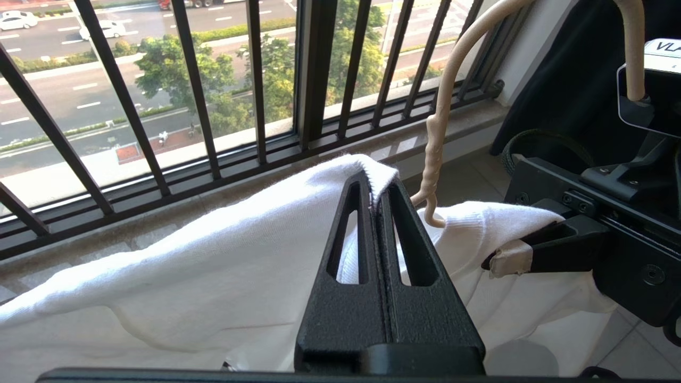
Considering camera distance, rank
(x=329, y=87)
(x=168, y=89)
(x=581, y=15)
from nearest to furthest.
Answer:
(x=581, y=15), (x=168, y=89), (x=329, y=87)

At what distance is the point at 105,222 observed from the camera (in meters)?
0.790

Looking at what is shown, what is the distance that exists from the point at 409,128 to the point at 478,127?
28.2 cm

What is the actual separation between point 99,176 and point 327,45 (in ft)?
2.031

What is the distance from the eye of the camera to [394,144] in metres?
1.129

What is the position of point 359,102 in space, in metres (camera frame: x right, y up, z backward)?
(0.058, 0.293, -1.086)

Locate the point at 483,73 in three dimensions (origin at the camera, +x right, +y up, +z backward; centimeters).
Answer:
(52.8, 45.2, -126.6)

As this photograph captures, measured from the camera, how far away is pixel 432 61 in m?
1.126

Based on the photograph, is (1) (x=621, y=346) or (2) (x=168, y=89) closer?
(2) (x=168, y=89)

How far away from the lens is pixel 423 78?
114.1cm

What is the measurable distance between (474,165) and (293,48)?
1.002 meters

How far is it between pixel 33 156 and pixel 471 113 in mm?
1273

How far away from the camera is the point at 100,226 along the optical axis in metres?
0.792

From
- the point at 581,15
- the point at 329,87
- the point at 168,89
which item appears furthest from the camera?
the point at 329,87

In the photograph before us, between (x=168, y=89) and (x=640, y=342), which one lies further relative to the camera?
(x=640, y=342)

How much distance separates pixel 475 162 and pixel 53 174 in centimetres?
145.6

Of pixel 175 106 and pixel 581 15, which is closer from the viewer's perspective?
pixel 581 15

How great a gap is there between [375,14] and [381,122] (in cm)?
31.3

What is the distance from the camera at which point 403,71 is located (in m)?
1.095

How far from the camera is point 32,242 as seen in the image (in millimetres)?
724

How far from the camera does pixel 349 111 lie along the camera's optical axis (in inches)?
38.33

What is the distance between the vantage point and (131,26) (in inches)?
24.75

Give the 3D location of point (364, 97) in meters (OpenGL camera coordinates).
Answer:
(0.075, 0.312, -1.088)
